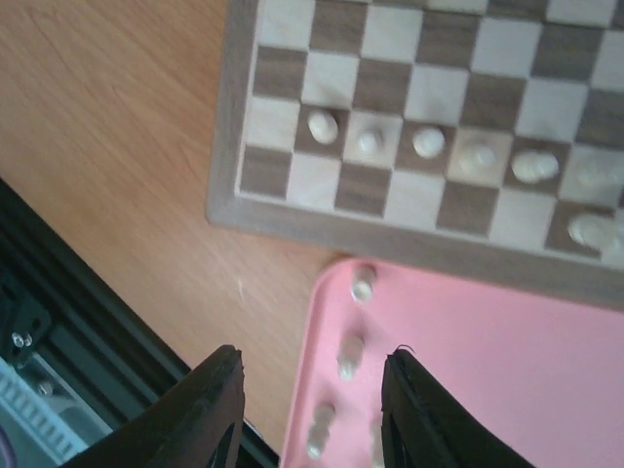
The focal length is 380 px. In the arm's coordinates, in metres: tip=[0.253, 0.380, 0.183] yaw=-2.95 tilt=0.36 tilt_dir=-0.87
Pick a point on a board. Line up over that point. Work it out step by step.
Board: at (292, 216)
Where the gripper would land: (360, 256)
Error right in the image ≈ -0.042 m
Error up in the image ≈ 0.023 m
Image right, in the arm's axes = (cos(yaw), sin(yaw)) = (cos(-2.95), sin(-2.95)) = (-0.982, -0.190)
Image up, in the arm's axes = (-sin(yaw), cos(yaw)) = (0.190, -0.982)
Move = error right × image right + error up × image up = -0.042 × (-0.982, -0.190) + 0.023 × (0.190, -0.982) = (0.046, -0.015) m
Target = tip + move = (0.253, 0.380) + (0.046, -0.015) = (0.299, 0.365) m
Length of the move = √(0.046² + (-0.015)²) = 0.048 m
Lined up before moving (within 0.02 m)? 0.048 ≥ 0.02, so no
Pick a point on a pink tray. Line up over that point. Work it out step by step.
Pink tray: at (468, 341)
Where the gripper would land: (360, 256)
Error right in the image ≈ 0.072 m
Error up in the image ≈ -0.060 m
Image right, in the arm's axes = (cos(yaw), sin(yaw)) = (cos(-2.95), sin(-2.95)) = (-0.982, -0.190)
Image up, in the arm's axes = (-sin(yaw), cos(yaw)) = (0.190, -0.982)
Move = error right × image right + error up × image up = 0.072 × (-0.982, -0.190) + (-0.060) × (0.190, -0.982) = (-0.082, 0.045) m
Target = tip + move = (0.253, 0.380) + (-0.082, 0.045) = (0.171, 0.425) m
Length of the move = √((-0.082)² + 0.045²) = 0.094 m
Lined up before moving (within 0.02 m)? 0.094 ≥ 0.02, so no
